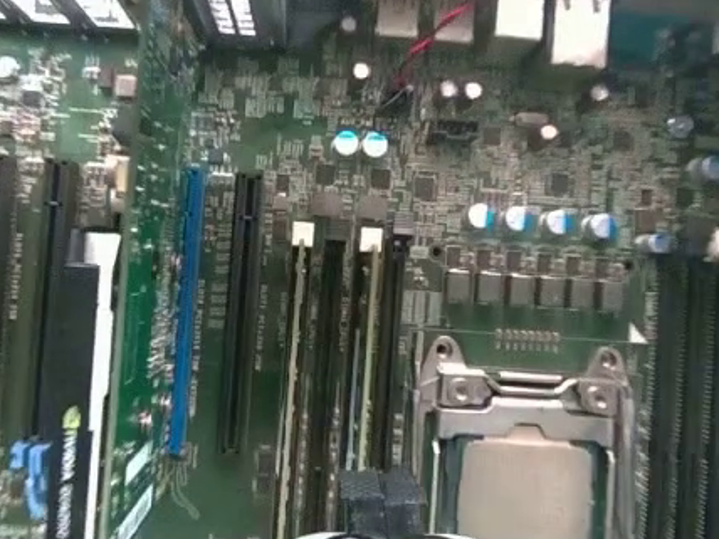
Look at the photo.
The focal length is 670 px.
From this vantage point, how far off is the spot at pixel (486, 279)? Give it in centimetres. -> Approx. 22.0 cm.
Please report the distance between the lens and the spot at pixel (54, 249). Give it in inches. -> Approx. 8.3 in.
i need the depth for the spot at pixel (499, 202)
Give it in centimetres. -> Approx. 22.6 cm.
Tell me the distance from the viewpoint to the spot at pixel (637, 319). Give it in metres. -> Approx. 0.230 m.
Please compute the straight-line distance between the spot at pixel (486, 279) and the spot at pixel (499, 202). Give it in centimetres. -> Approx. 2.7 cm.
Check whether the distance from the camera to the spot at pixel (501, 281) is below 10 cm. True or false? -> False.
